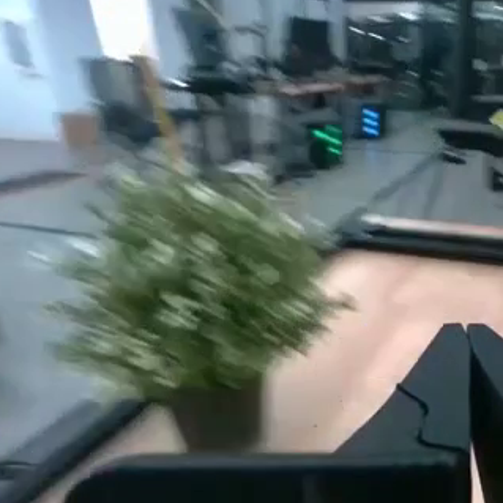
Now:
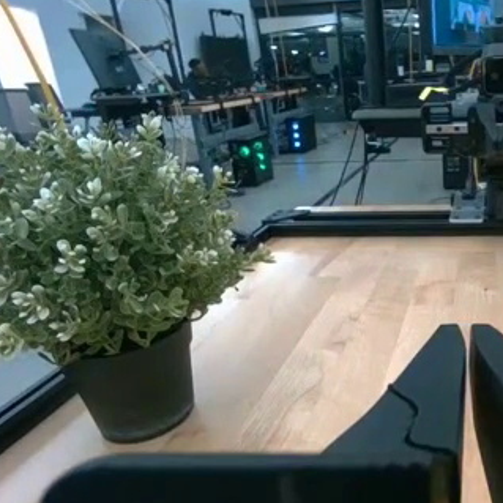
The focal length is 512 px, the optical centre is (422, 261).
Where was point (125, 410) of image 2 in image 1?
[210, 430]
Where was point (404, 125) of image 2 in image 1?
[480, 139]
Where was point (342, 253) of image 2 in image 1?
[414, 276]
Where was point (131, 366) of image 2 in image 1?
[220, 401]
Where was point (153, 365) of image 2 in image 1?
[239, 400]
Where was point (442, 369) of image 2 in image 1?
on the gripper
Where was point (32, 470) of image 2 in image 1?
hidden
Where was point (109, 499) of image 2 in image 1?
on the gripper
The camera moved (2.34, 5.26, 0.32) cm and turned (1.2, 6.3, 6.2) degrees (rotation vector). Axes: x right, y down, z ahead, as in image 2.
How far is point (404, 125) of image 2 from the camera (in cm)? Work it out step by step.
Same point in image 1: (480, 139)
Lens distortion: small
Corrected for the turn = (480, 139) rotated by (-1.2, -6.3, -6.2) degrees = (411, 148)
Parallax in y = 148 - 125 = 23 px
Pixels from centre = 148 - 261 = -113 px
Depth = (focal length * move down - pixels from centre * move ahead) / parallax = (512 * 5.26 - (-113) * 0.32) / 23 = (2693.12 - (-36.16)) / 23 = 2729.28 / 23 = 118.7 cm
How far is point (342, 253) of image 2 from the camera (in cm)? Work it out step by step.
Same point in image 1: (414, 276)
Lens distortion: small
Corrected for the turn = (414, 276) rotated by (-1.2, -6.3, -6.2) degrees = (360, 291)
Parallax in y = 291 - 253 = 38 px
Pixels from centre = 291 - 261 = 30 px
Depth = (focal length * move down - pixels from centre * move ahead) / parallax = (512 * 5.26 - 30 * 0.32) / 38 = (2693.12 - 9.6) / 38 = 2683.52 / 38 = 70.6 cm
